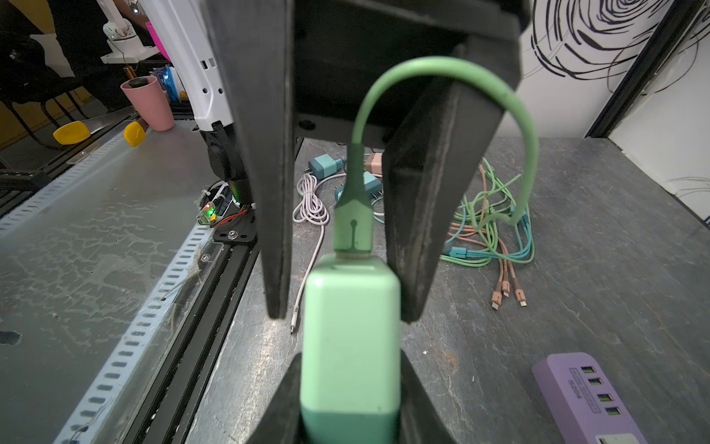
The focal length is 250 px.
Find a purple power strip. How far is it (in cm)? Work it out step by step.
Pixel: (592, 418)
Endpoints: (556, 424), (614, 389)
Size in pixels = sqrt((614 - 556)^2 + (424 - 389)^2) = 68 px
Actual size: about 6.1 cm
Depth = focal length * actual size / size in pixels = 250 * 6.1 / 68 = 22.4 cm
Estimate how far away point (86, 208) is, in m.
0.471
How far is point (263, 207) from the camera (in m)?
0.062
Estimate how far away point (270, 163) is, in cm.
6.0
